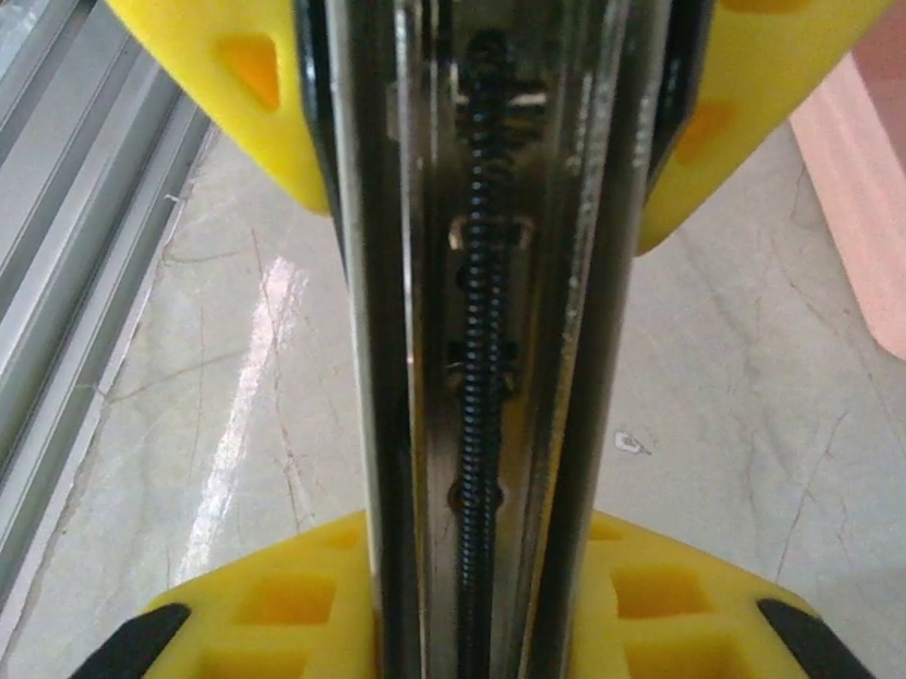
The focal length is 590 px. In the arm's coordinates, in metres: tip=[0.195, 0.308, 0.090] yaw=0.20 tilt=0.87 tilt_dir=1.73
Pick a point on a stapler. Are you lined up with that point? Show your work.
Stapler: at (488, 260)
Spot straight below the gripper: (460, 543)
Error right in the image ≈ -0.001 m
Error up in the image ≈ 0.019 m
Image right, in the arm's axes = (cos(yaw), sin(yaw)) = (cos(0.20), sin(0.20)) = (0.980, 0.199)
Image up, in the arm's axes = (-sin(yaw), cos(yaw)) = (-0.199, 0.980)
Move = error right × image right + error up × image up = -0.001 × (0.980, 0.199) + 0.019 × (-0.199, 0.980) = (-0.005, 0.018) m
Target = tip + move = (0.195, 0.308) + (-0.005, 0.018) = (0.190, 0.326) m
Distance to move = √((-0.005)² + 0.018²) = 0.019 m
Lined up (within 0.02 m)? 0.019 < 0.02, so yes
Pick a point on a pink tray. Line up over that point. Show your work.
Pink tray: at (893, 246)
Spot straight below the gripper: (460, 543)
Error right in the image ≈ 0.129 m
Error up in the image ≈ 0.083 m
Image right, in the arm's axes = (cos(yaw), sin(yaw)) = (cos(0.20), sin(0.20)) = (0.980, 0.199)
Image up, in the arm's axes = (-sin(yaw), cos(yaw)) = (-0.199, 0.980)
Move = error right × image right + error up × image up = 0.129 × (0.980, 0.199) + 0.083 × (-0.199, 0.980) = (0.110, 0.107) m
Target = tip + move = (0.195, 0.308) + (0.110, 0.107) = (0.305, 0.415) m
Distance to move = √(0.110² + 0.107²) = 0.153 m
Lined up to begin with (within 0.02 m)? 0.153 ≥ 0.02, so no
